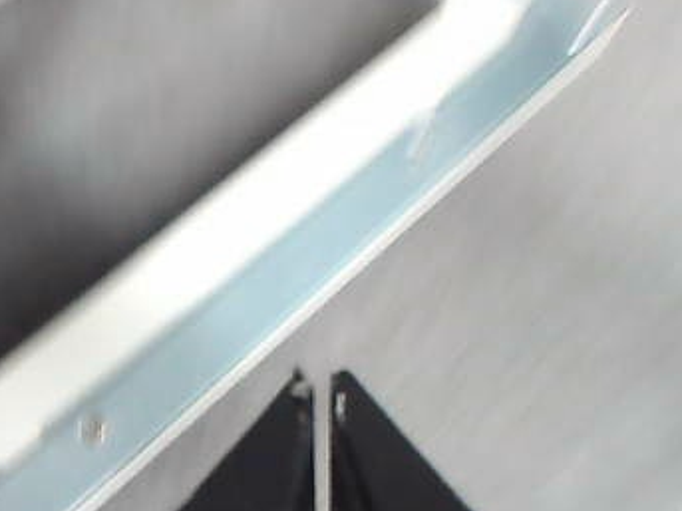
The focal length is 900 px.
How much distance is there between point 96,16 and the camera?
0.29m

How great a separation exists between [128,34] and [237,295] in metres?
0.11

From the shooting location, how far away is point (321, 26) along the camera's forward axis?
1.034 ft

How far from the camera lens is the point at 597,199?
12.75 inches

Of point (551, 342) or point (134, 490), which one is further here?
point (551, 342)

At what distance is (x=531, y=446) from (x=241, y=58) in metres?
0.16

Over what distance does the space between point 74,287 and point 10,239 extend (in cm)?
2.4

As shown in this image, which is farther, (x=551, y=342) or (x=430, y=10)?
(x=430, y=10)

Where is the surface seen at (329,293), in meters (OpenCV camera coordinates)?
(-0.003, 0.010, 0.251)

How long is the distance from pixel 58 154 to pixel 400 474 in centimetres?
21.6

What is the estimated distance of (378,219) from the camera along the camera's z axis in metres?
0.26

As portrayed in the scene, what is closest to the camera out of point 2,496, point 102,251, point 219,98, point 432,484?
point 432,484

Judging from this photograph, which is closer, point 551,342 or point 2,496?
point 2,496

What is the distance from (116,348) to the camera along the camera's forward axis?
23.1 centimetres

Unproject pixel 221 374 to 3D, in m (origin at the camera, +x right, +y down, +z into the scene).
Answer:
(-0.031, 0.031, 0.235)

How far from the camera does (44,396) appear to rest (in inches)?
8.79

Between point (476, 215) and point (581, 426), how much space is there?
0.08 metres

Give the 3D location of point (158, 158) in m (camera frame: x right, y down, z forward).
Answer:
(-0.059, -0.031, 0.287)

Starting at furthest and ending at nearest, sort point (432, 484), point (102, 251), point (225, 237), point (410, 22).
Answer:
1. point (410, 22)
2. point (102, 251)
3. point (225, 237)
4. point (432, 484)

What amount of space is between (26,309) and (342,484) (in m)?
0.19

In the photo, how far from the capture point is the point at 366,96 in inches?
10.70

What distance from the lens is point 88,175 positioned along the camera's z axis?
0.918ft

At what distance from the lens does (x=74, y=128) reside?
0.927ft
